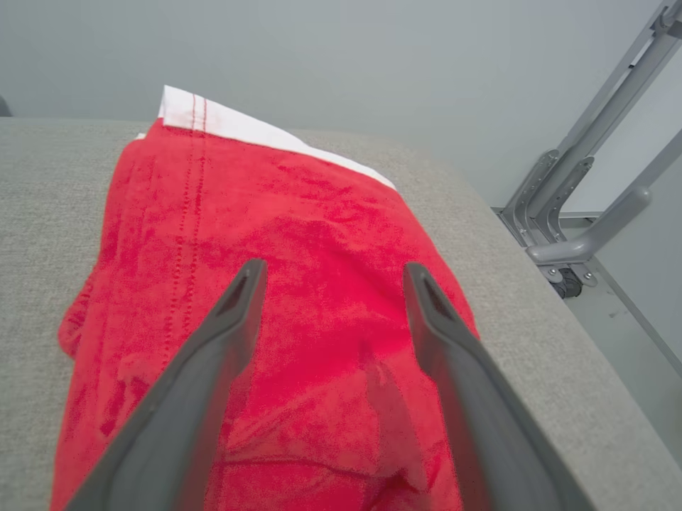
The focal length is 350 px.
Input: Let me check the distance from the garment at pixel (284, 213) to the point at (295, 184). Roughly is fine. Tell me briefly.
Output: That's roughly 0.02 m.
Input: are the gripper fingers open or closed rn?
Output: The gripper fingers are open.
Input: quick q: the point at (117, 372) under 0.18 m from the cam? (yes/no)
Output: yes
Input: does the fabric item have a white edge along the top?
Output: Yes, it has a white edge.
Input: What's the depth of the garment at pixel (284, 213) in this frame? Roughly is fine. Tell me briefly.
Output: The garment at pixel (284, 213) sits about 0.14 m away.
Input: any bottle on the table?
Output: No, no bottle there.
